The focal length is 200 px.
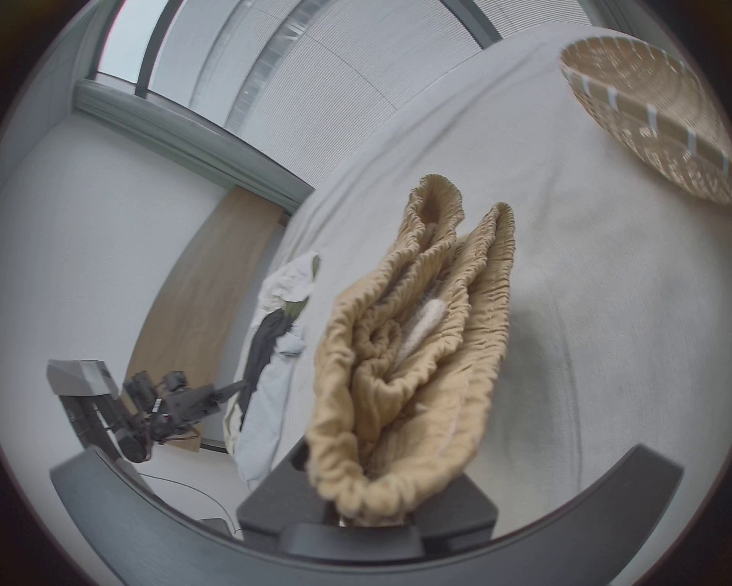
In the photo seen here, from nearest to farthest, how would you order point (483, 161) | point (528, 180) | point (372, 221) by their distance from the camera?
point (528, 180)
point (483, 161)
point (372, 221)

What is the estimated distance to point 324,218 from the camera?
0.629 m

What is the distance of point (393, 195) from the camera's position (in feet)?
1.153

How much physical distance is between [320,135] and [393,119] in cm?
54.3

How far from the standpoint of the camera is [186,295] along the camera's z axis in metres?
0.740

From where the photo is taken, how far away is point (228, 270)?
0.921 m

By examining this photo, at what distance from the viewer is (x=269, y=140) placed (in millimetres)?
974

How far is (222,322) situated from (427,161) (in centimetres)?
102.1

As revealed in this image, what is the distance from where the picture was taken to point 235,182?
105.9 cm

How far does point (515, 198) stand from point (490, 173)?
6.3 cm

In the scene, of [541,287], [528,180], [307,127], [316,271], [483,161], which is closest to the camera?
[541,287]

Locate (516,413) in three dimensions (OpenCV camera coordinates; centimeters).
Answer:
(10.7, 8.5, 10.5)

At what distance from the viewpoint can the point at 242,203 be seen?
110.0 centimetres

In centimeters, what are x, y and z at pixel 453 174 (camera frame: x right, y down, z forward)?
(12.9, -17.5, 24.9)

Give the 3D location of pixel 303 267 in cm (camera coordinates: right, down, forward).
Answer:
(-16.7, -7.1, 51.5)

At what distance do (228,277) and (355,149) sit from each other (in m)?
0.940

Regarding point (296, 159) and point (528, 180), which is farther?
point (296, 159)

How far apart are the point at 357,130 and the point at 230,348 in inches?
52.27

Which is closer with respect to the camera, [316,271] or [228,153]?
[316,271]

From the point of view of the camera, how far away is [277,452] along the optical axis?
0.304m

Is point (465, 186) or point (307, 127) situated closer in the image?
point (465, 186)

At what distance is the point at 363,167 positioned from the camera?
582 mm

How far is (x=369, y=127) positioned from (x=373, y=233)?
3.208 feet
